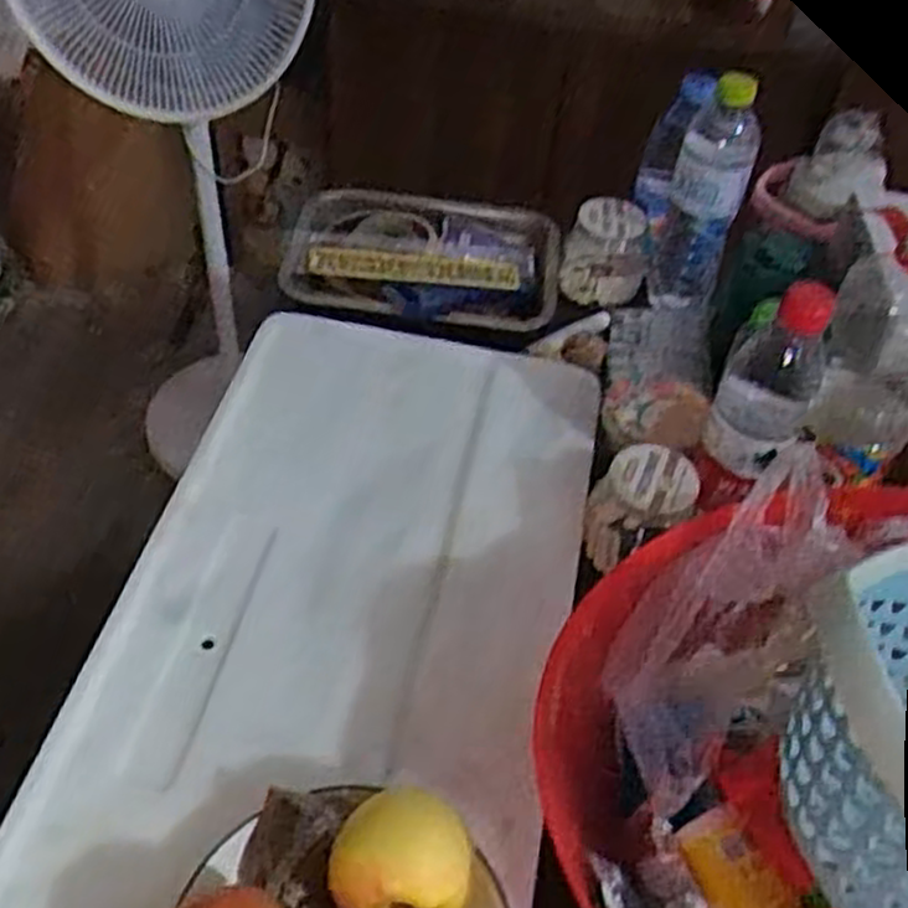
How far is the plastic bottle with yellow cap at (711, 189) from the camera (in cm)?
86.8
